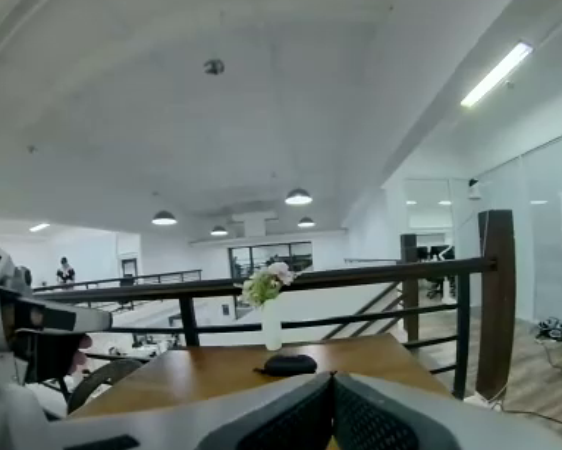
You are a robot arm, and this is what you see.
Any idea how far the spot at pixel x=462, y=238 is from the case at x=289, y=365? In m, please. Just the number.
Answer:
3.82
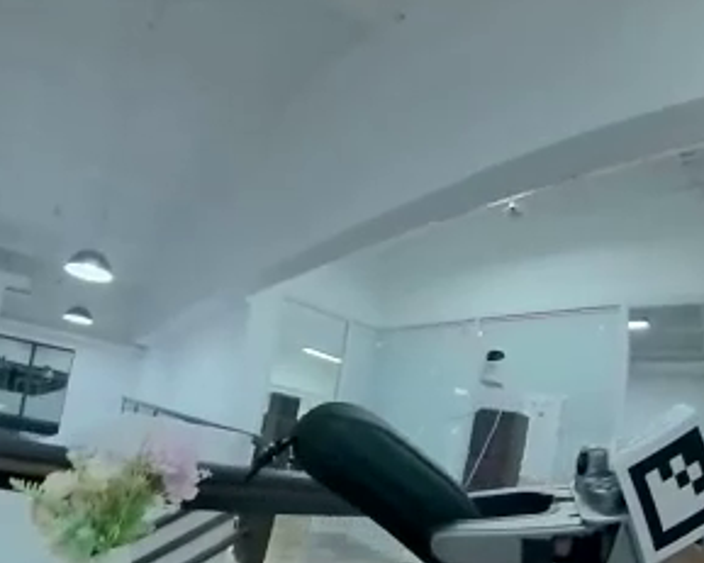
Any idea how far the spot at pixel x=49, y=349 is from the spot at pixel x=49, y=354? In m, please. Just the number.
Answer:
0.09
